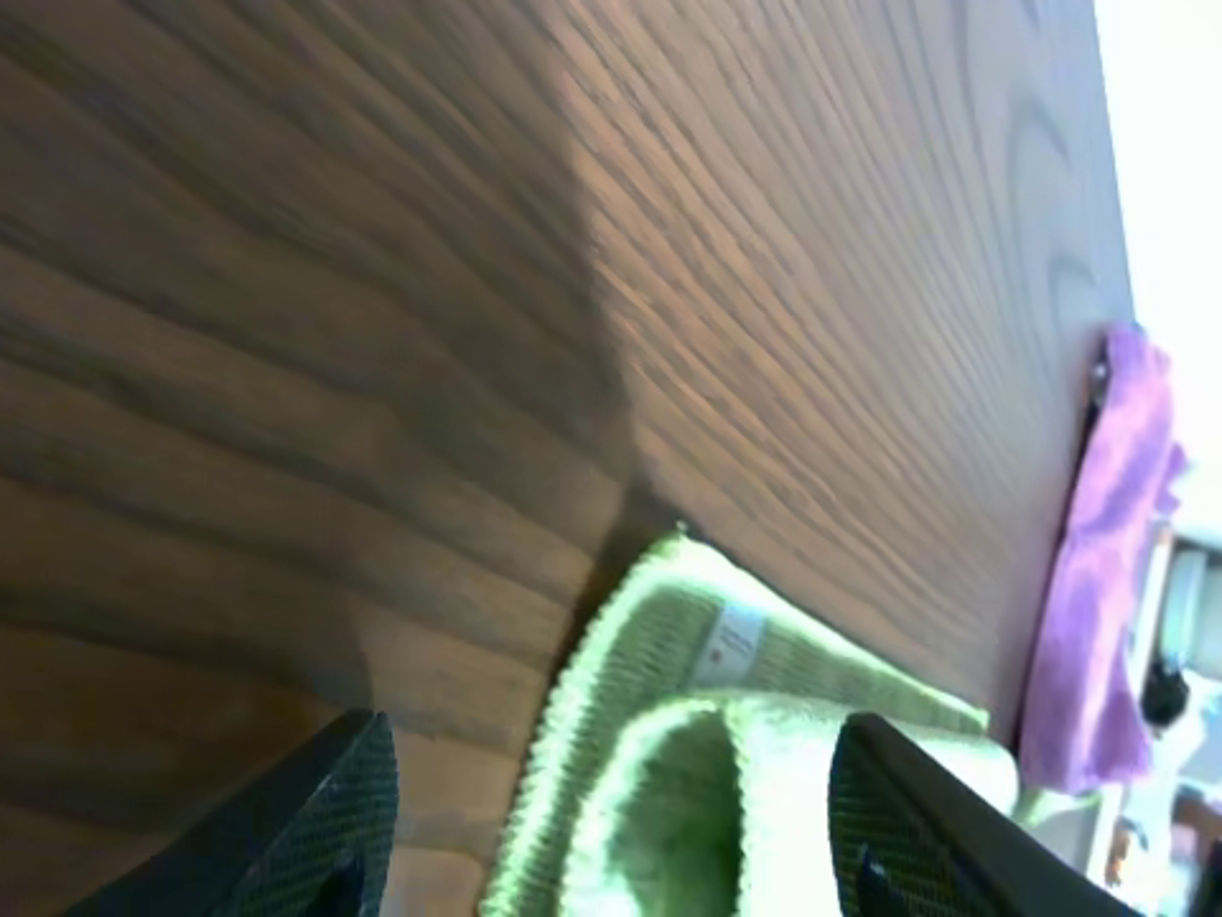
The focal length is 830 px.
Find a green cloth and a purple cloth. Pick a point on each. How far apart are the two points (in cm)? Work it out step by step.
Green cloth: at (645, 737), depth ≈ 14.2 cm
Purple cloth: at (1083, 739), depth ≈ 51.2 cm
Gap in the image plane ≈ 31.8 cm
Depth gap = 51.2 − 14.2 = 37.0 cm
Total distance = √(gap in the image plane² + depth gap²) = √(31.8² + 37.0²) = 48.8 cm
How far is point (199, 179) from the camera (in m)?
0.077
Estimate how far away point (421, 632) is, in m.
0.109
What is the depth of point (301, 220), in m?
0.086
